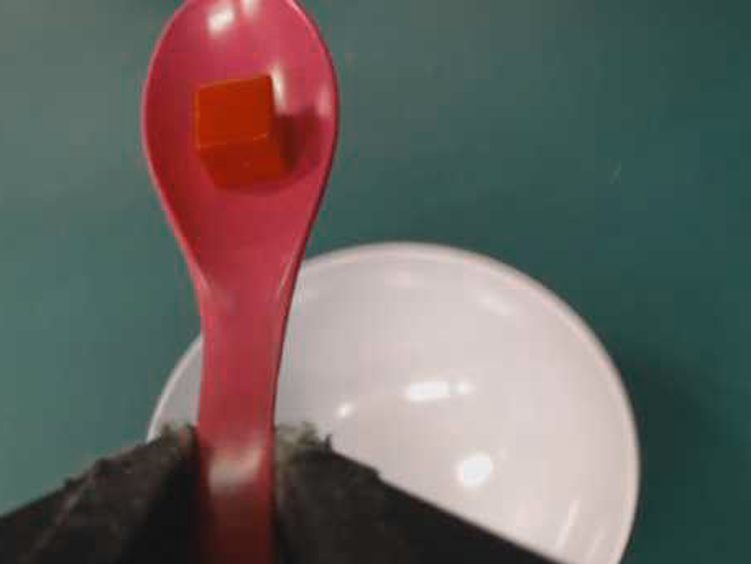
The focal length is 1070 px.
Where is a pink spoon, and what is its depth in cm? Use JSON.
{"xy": [240, 247], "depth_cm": 16.6}
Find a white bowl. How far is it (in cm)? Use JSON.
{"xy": [467, 397], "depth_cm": 37.8}
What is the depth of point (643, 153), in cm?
42.7
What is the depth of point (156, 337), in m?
0.456
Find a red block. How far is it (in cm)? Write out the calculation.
Location: (240, 130)
Edge pixels: (228, 81), (247, 183)
Span in pixels = √((247 − 228)² + (183 − 81)²) = 104 px
Physical span ≈ 1.6 cm
Depth = focal length × physical span ÷ span in pixels = 1070 × 1.6 ÷ 104 = 16.5 cm
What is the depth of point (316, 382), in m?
0.399
